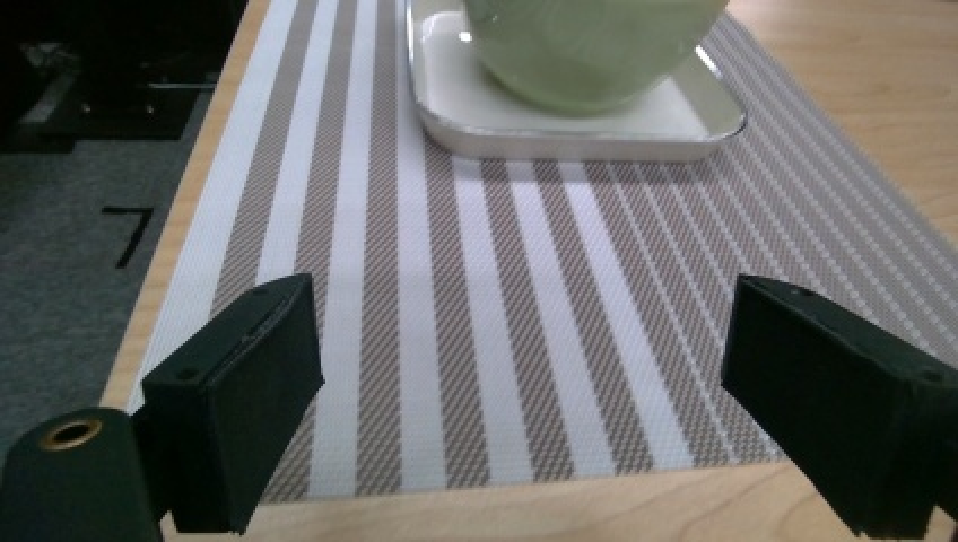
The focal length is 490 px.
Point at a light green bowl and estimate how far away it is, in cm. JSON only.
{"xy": [577, 53], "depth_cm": 18.8}
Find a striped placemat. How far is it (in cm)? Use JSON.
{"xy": [527, 278], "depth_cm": 16.8}
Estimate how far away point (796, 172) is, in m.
0.226
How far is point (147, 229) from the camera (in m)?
0.957
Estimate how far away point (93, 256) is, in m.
0.903
